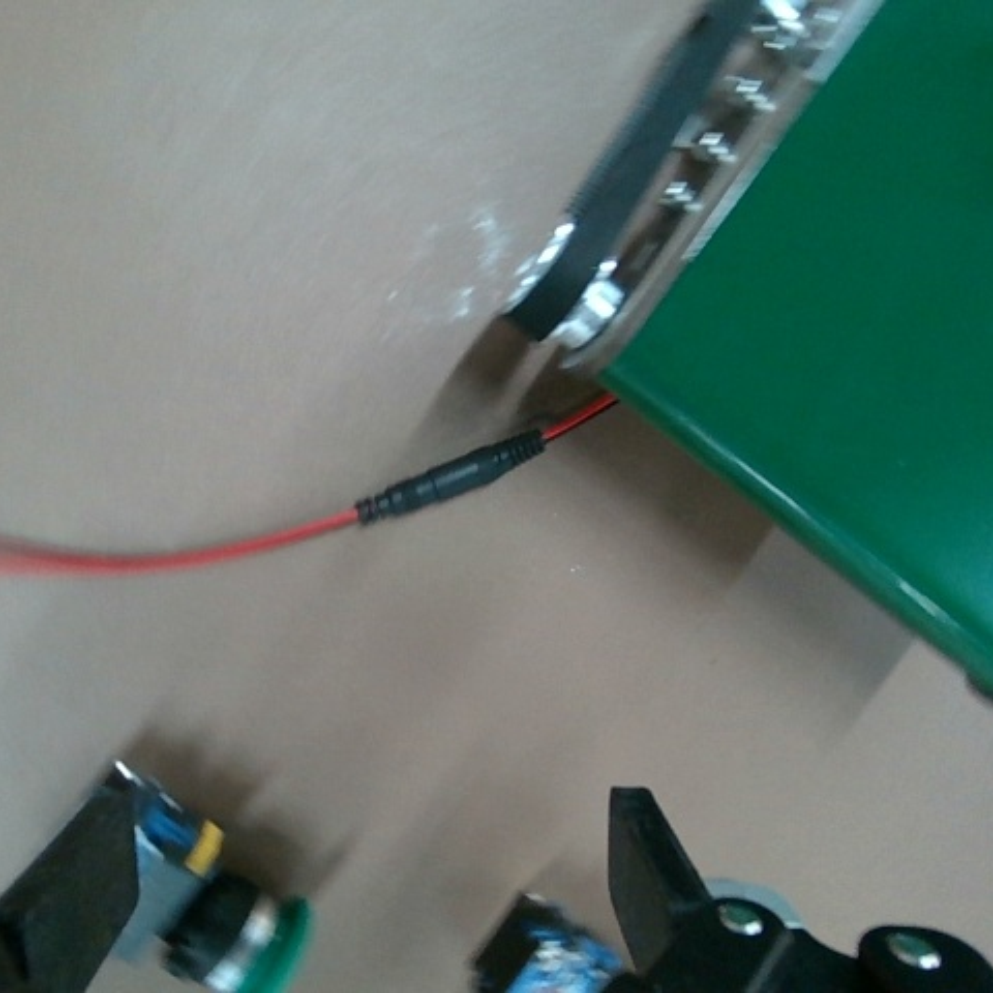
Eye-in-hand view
the green-capped button at (238,936) side relative to gripper (left/right):
left
TCP advance needed to reach the green-capped button at (238,936) (centimetres):
5.7
the green-capped button at (238,936) vertical misalignment, end effector frame (centimetres; positive means down):
6.6
